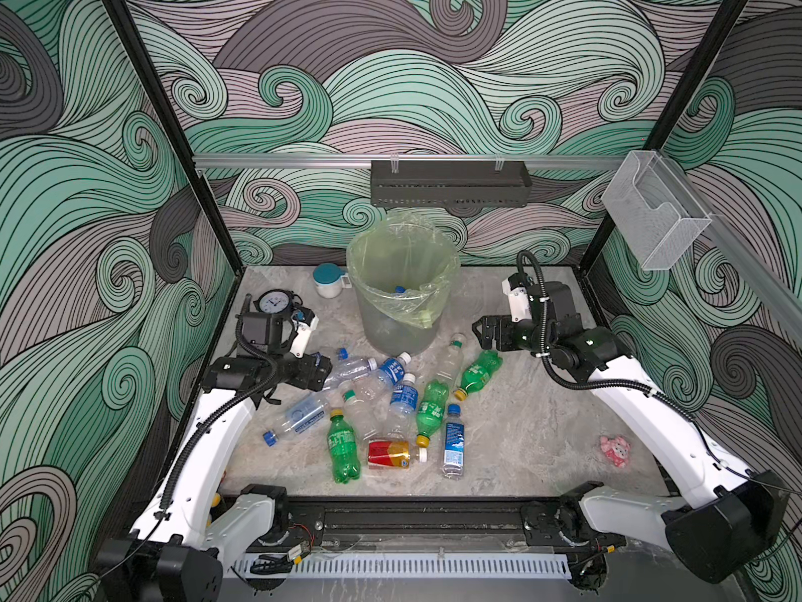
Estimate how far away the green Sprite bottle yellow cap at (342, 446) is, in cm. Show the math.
Edge pixels: (337, 409), (348, 482)
True size ≈ 16.2 cm
Size in pixels = √((348 - 337)² + (482 - 409)²) = 74 px
Focal length ≈ 360 px
Depth = focal length × true size / size in pixels = 360 × 16.2 / 74 = 78.8 cm
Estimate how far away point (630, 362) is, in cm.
50.6
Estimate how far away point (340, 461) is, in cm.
78.6
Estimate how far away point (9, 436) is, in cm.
53.9
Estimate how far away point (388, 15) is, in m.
0.74
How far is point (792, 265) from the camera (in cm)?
62.5
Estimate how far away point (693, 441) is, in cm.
42.8
